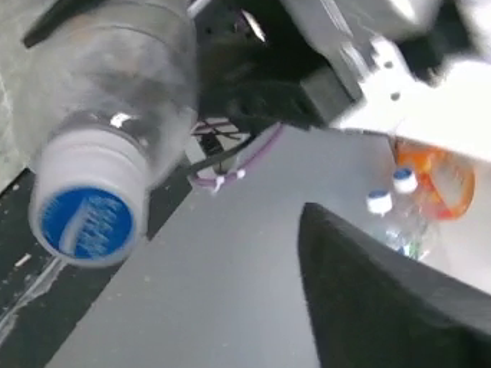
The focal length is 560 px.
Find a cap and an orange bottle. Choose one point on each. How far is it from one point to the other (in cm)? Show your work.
Cap: at (89, 197), depth ~ 13.9 cm
Orange bottle: at (444, 174), depth ~ 80.4 cm
Difference in the image plane ~ 42.0 cm
Depth difference = 80.4 - 13.9 = 66.5 cm
Straight-line distance = sqrt(difference in the image plane**2 + depth difference**2) = sqrt(42.0**2 + 66.5**2) = 78.7 cm
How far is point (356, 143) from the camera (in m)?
0.72
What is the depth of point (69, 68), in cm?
17.5
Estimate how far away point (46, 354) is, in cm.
40.3
